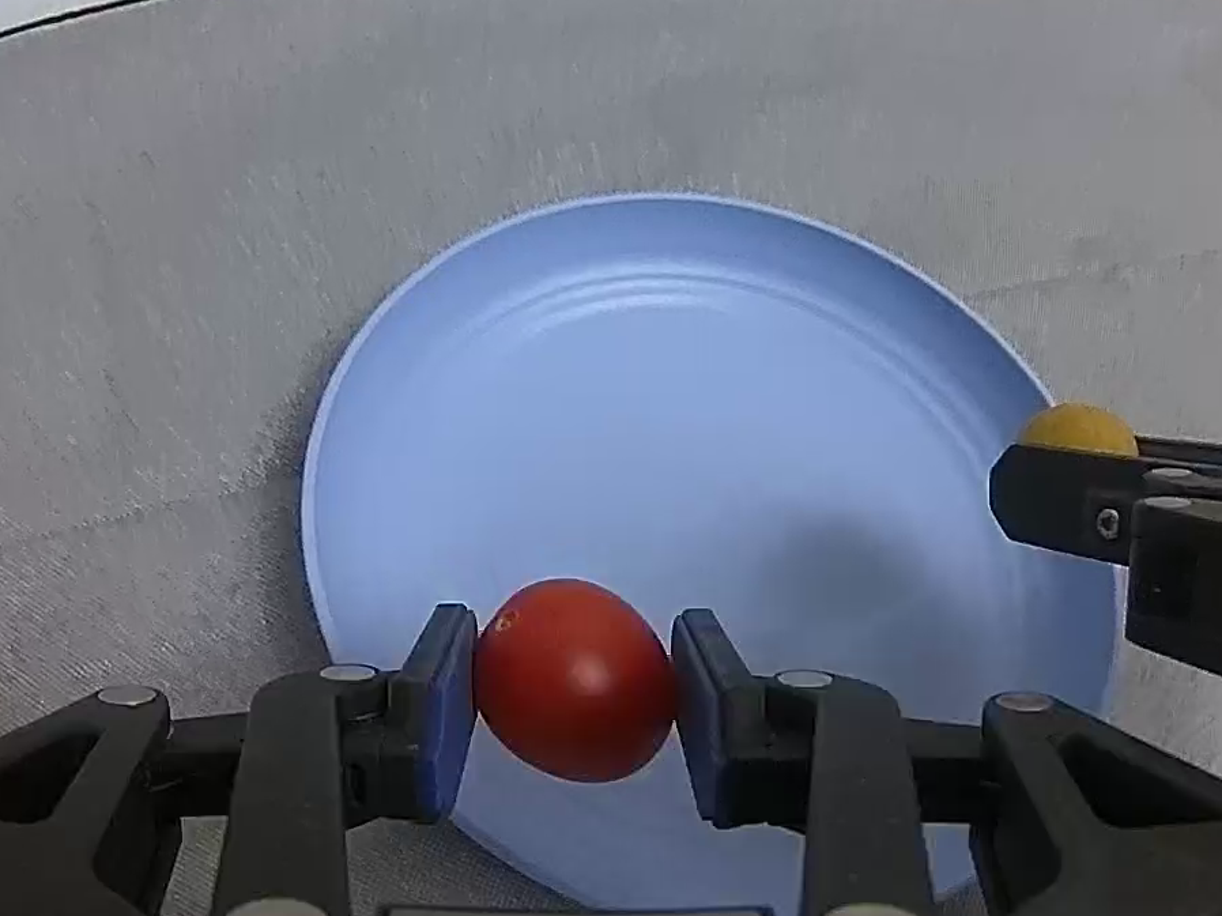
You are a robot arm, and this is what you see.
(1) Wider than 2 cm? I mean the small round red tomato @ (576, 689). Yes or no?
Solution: Yes.
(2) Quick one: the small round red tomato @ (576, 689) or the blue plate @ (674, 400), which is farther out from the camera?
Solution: blue plate
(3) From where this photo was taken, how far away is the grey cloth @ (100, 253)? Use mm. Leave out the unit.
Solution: 264
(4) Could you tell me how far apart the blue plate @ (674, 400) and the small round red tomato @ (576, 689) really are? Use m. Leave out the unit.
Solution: 0.137
